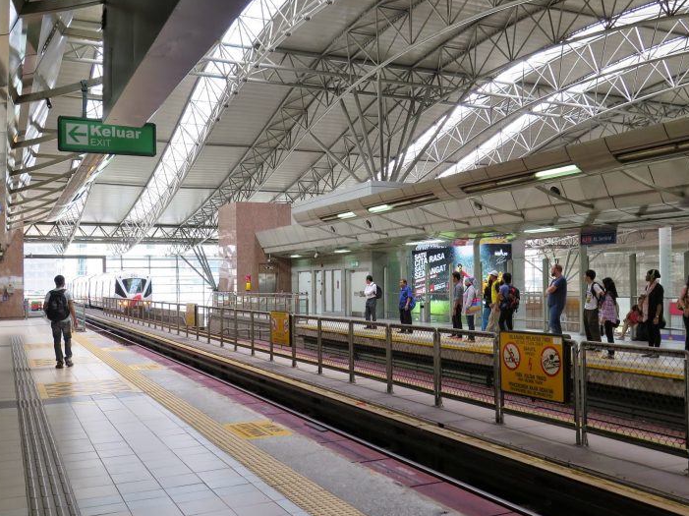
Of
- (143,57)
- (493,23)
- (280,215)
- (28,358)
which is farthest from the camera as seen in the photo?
(280,215)

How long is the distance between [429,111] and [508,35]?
773cm

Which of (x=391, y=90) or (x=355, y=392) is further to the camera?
(x=391, y=90)

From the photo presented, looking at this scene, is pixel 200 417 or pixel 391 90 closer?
pixel 200 417

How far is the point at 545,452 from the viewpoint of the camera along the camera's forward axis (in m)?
5.71

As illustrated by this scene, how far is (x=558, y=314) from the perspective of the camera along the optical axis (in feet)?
36.3

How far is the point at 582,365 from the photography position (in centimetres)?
607

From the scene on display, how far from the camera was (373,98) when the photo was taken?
28.8 metres

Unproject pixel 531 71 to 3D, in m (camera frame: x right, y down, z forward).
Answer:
(7.90, -7.89, 27.91)

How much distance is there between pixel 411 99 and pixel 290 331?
16186mm

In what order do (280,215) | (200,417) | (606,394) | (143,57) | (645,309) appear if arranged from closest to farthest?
(143,57)
(606,394)
(200,417)
(645,309)
(280,215)

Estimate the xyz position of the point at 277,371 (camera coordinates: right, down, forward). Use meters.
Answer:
(-1.15, 1.95, 11.28)

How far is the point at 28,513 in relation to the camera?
458cm

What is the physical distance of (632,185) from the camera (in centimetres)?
1157

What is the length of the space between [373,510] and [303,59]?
72.5ft

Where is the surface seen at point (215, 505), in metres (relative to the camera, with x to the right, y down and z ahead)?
(-0.92, 1.78, 4.68)

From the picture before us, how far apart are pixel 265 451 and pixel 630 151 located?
21.0 feet

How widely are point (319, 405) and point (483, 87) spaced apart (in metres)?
23.4

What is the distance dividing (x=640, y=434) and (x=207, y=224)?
47.2 m

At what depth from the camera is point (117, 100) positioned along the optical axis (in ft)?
16.9

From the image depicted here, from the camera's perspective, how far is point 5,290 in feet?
112

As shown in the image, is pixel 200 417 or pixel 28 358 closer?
pixel 200 417

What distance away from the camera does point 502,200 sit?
1432 cm
